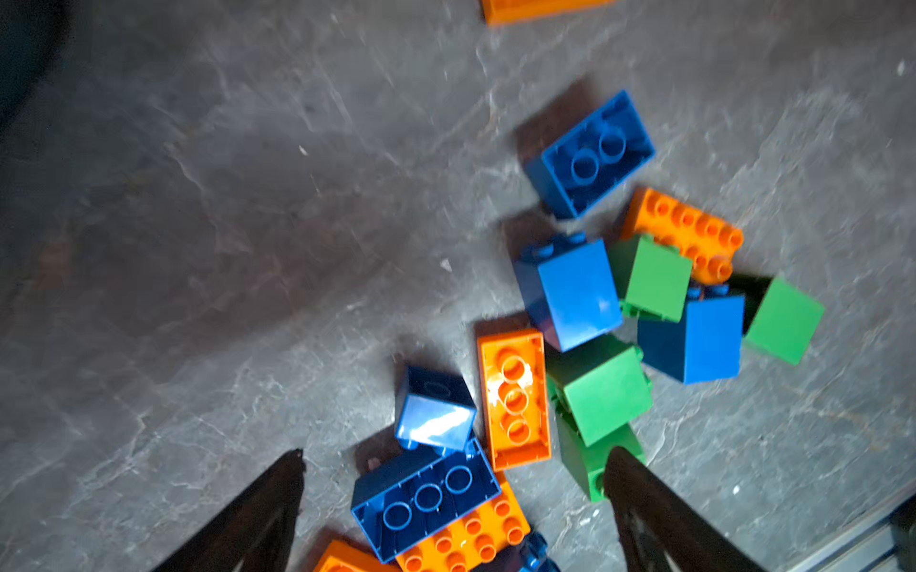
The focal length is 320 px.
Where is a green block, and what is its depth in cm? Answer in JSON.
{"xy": [585, 471], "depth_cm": 15.9}
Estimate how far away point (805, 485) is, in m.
0.222
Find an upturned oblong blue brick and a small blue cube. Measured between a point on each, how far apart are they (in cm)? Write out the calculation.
Upturned oblong blue brick: at (426, 499), depth ≈ 15.5 cm
Small blue cube: at (435, 411), depth ≈ 13.6 cm
Difference in the image plane ≈ 4.7 cm
Depth difference = 15.5 − 13.6 = 1.9 cm
Total distance = √(difference in the image plane² + depth difference²) = √(4.7² + 1.9²) = 5.1 cm
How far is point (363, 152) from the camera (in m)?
0.147
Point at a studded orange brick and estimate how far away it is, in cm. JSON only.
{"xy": [476, 537], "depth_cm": 16.0}
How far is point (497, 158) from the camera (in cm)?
15.9
